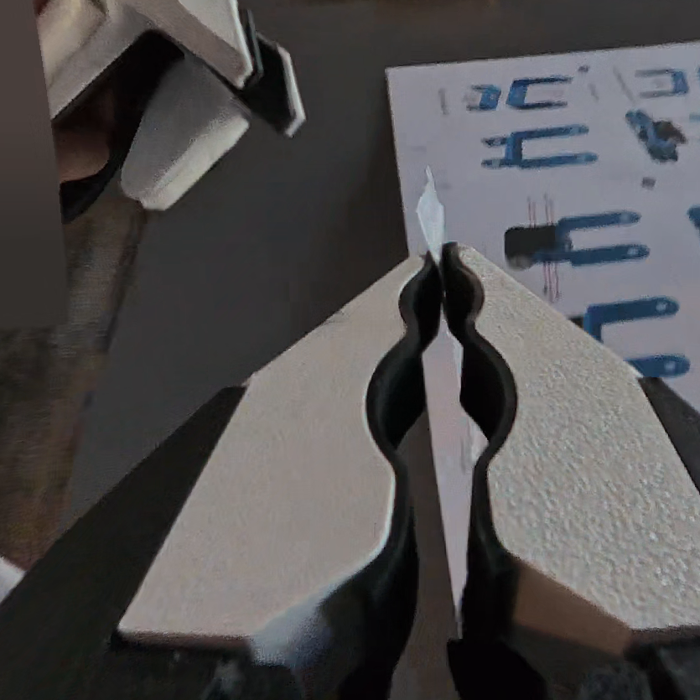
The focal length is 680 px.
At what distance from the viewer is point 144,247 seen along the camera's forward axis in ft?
0.884

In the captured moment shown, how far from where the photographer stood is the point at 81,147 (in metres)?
0.220

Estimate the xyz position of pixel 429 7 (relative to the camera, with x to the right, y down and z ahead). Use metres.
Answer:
(0.045, -0.187, 0.355)

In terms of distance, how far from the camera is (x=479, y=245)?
0.771 feet

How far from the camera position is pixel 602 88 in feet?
0.970

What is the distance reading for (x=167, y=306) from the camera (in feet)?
0.819

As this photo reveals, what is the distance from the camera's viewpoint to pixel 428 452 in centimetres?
20.1

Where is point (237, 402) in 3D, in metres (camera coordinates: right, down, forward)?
(-0.015, 0.007, 0.097)

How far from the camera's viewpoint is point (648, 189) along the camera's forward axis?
0.242 meters

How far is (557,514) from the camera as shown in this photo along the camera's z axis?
74 millimetres

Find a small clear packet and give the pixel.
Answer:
[432, 212]
